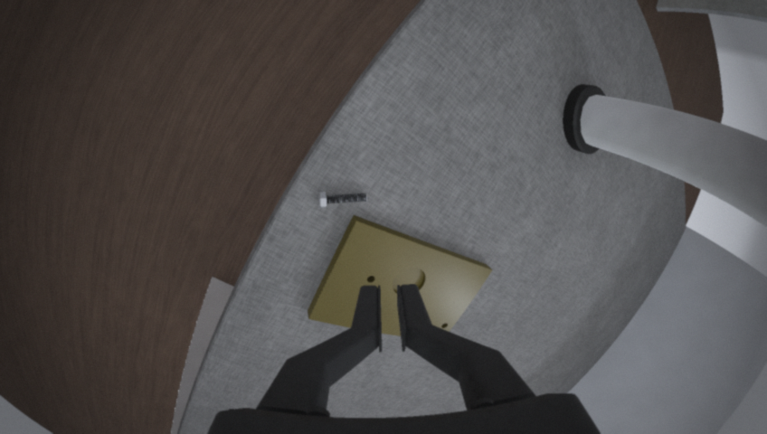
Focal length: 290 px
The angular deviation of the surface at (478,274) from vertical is 90 deg.
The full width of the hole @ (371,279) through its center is 0.8 cm.
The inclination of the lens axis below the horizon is 61 deg.
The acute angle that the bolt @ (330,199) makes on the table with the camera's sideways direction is 3 deg.
